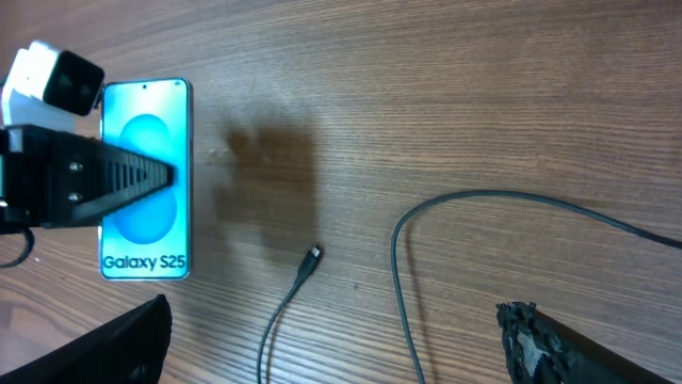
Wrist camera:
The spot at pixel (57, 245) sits 47.3 centimetres from the camera.
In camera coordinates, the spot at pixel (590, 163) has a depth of 22.6 centimetres.
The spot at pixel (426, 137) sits 27.1 centimetres from the camera.
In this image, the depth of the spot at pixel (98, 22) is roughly 45.5 centimetres.
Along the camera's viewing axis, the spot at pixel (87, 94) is 26.2 centimetres out.
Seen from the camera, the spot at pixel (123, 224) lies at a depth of 24.6 centimetres.
